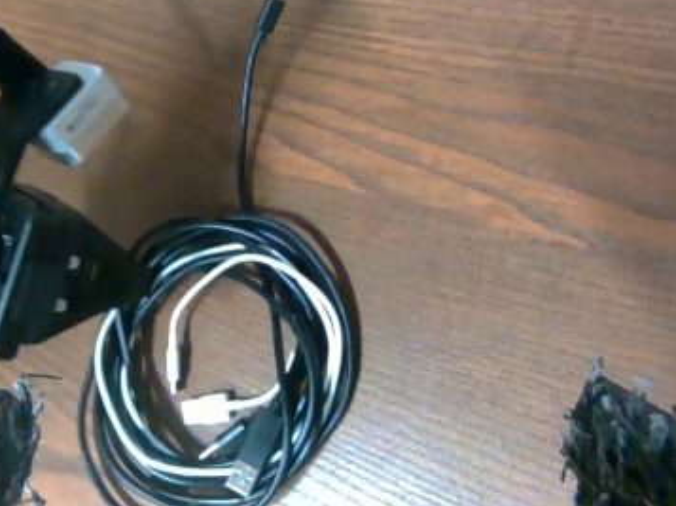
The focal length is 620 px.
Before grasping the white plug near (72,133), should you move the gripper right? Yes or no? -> No.
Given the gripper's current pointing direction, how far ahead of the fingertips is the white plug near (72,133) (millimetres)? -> 193 millimetres along the approach axis.
